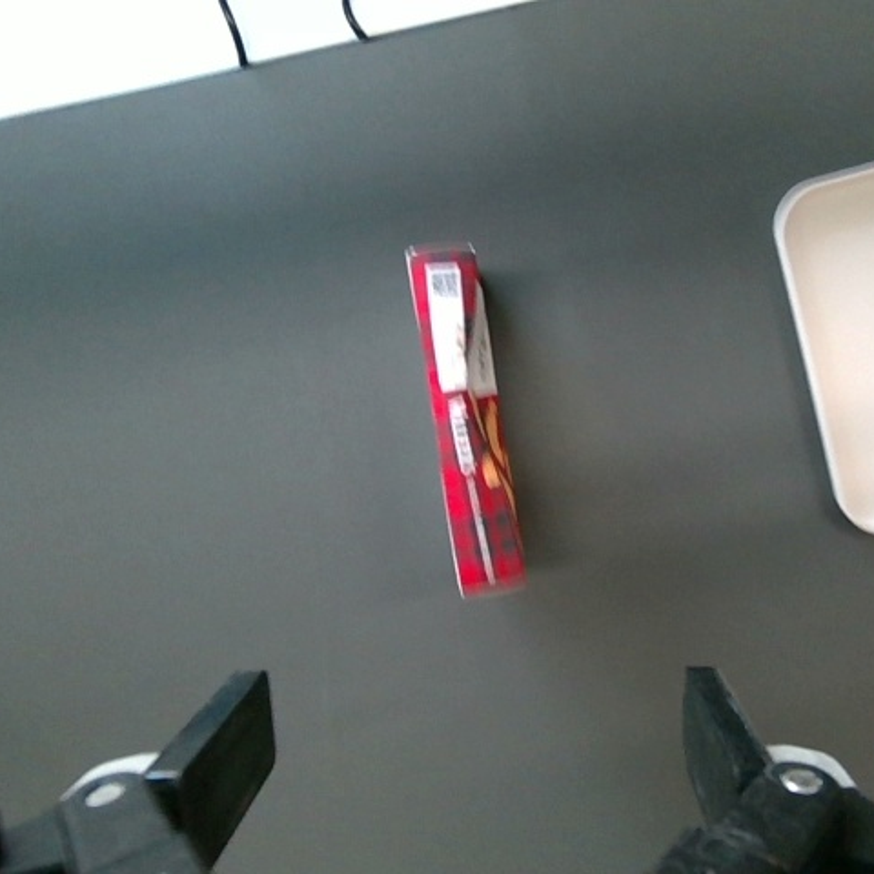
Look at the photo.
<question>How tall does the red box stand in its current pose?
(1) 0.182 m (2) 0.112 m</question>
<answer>(2) 0.112 m</answer>
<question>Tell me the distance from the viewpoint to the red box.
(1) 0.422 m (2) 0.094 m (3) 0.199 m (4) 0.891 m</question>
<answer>(1) 0.422 m</answer>
